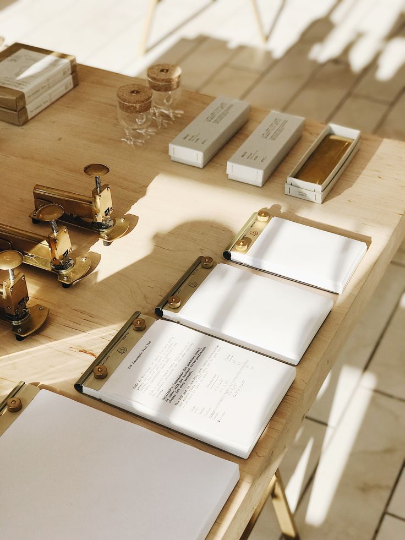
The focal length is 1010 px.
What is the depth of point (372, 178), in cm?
137.2
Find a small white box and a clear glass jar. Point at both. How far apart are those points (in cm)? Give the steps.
Small white box: pixel (209, 131), depth ≈ 141.3 cm
Clear glass jar: pixel (165, 92), depth ≈ 145.6 cm
Gap across the image ≈ 8.9 cm
Depth gap = 145.6 - 141.3 = 4.3 cm
Straight-line distance = √(gap across the image² + depth gap²) = √(8.9² + 4.3²) = 9.9 cm
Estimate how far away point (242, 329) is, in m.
1.128
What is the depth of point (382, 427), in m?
1.565
